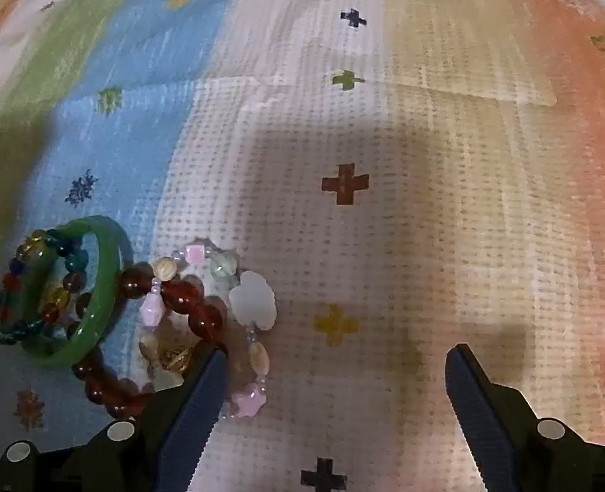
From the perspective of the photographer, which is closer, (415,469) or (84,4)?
(415,469)

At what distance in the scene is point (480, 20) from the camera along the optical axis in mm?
200

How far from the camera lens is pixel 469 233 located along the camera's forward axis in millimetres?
148

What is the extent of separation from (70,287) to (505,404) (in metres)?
0.18

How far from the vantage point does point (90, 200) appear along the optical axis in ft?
0.59

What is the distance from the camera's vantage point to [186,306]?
0.485 feet

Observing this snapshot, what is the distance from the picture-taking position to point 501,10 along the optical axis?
0.21 meters

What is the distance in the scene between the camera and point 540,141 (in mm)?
161

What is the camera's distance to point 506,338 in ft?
0.43

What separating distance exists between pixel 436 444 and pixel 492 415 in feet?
0.18

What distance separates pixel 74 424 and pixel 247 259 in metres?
0.11

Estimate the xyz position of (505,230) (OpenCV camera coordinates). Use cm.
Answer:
(8.4, -0.7, 14.6)

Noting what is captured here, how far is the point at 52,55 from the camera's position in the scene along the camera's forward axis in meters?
0.25

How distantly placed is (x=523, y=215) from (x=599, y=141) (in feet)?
0.26

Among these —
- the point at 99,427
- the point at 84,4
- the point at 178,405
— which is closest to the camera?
the point at 178,405

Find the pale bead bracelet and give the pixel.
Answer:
(253, 301)

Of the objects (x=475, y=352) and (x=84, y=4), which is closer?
(x=475, y=352)

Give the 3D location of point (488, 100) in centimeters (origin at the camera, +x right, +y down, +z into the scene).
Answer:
(9.3, -7.6, 17.2)

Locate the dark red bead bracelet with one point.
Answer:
(193, 301)
